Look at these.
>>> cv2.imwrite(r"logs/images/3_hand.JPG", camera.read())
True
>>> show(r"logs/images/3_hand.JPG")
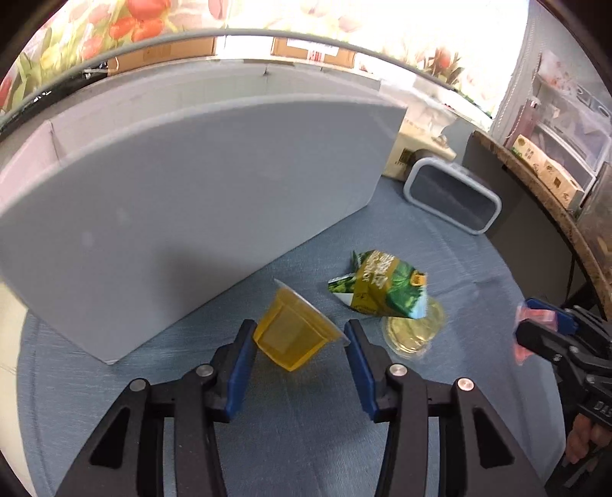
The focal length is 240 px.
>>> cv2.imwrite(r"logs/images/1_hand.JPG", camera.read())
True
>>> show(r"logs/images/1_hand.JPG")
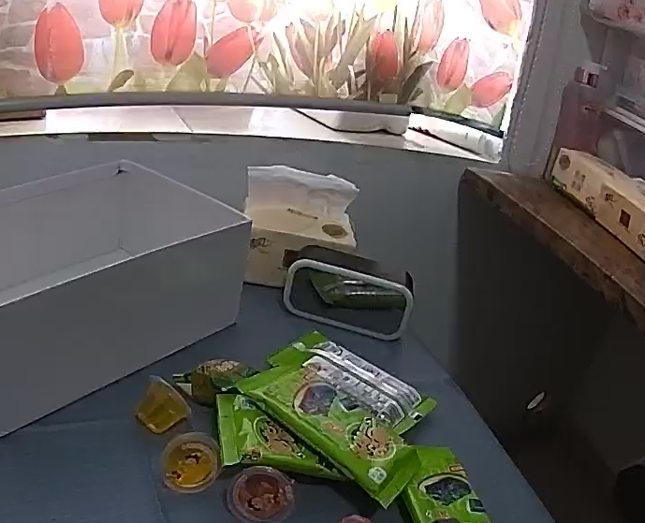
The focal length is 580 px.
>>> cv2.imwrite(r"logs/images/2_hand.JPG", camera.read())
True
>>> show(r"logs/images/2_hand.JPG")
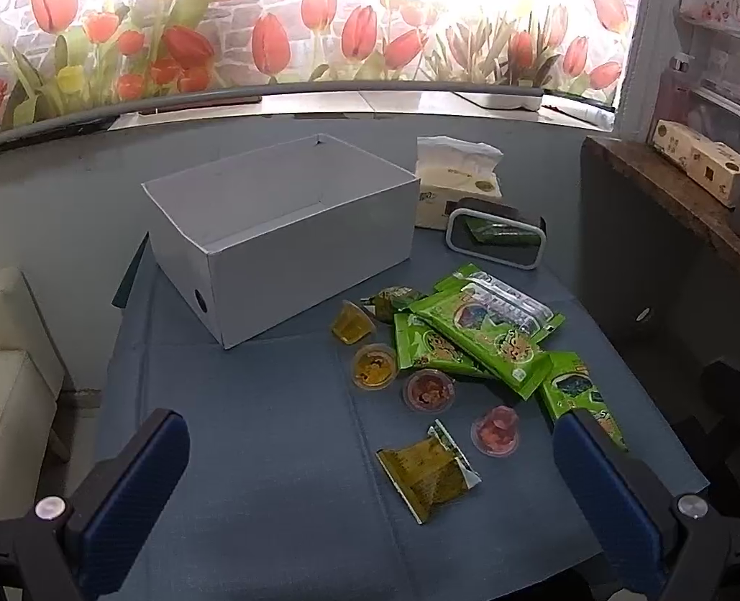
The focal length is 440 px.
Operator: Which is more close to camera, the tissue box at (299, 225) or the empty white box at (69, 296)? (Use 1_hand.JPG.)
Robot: empty white box
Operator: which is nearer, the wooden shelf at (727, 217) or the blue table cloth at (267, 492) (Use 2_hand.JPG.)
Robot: blue table cloth
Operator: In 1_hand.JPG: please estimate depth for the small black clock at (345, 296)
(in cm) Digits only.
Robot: 61.9
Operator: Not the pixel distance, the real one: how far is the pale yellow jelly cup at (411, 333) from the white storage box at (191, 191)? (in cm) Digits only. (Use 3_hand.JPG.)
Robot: 15.6
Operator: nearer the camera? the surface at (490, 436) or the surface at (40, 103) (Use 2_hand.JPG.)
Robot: surface at (490, 436)
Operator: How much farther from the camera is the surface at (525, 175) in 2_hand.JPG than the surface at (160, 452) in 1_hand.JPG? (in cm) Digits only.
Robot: 44.5
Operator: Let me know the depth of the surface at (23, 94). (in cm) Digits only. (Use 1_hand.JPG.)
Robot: 61.7
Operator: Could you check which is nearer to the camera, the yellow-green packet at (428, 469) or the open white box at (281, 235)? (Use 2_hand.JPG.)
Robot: yellow-green packet
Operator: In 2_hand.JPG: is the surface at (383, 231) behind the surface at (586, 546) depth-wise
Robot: yes
